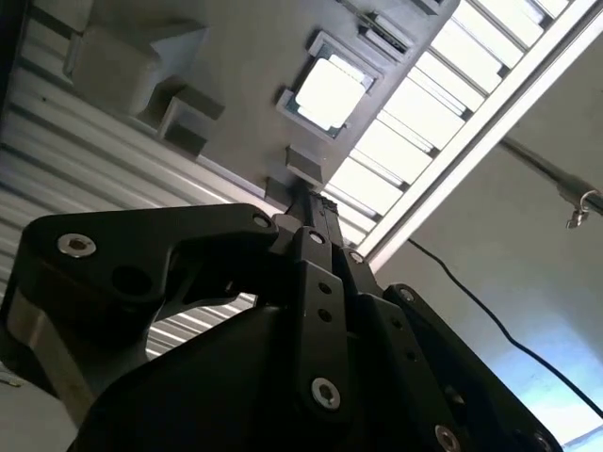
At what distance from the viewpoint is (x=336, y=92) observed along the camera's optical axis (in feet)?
0.911

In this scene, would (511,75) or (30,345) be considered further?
(511,75)

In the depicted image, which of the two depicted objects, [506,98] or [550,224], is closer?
[506,98]

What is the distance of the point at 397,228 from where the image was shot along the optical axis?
368 millimetres

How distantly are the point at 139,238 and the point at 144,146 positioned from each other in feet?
0.888

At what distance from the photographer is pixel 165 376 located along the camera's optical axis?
0.061 m

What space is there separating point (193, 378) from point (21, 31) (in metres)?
0.317

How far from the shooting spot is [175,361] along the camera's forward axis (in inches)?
2.55

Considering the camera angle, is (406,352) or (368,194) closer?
(406,352)

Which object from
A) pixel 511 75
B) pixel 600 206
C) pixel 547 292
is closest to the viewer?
pixel 511 75

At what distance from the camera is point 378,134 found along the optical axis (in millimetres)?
317

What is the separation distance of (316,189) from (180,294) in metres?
0.209

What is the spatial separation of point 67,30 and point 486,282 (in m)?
1.562

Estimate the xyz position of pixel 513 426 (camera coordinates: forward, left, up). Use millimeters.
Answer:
(79, -45, -43)

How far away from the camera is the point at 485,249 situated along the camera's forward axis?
1.388m

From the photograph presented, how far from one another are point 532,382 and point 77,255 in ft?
7.547

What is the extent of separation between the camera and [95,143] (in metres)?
0.318

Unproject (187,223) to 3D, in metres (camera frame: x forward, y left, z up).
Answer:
(0.092, 0.028, 0.000)

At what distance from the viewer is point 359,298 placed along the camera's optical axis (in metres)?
0.101

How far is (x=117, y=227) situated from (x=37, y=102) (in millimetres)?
297

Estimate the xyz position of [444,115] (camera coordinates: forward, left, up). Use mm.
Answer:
(309, -120, 92)

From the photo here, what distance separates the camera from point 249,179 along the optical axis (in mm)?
330

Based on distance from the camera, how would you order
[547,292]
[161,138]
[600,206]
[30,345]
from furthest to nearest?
[547,292] → [600,206] → [161,138] → [30,345]
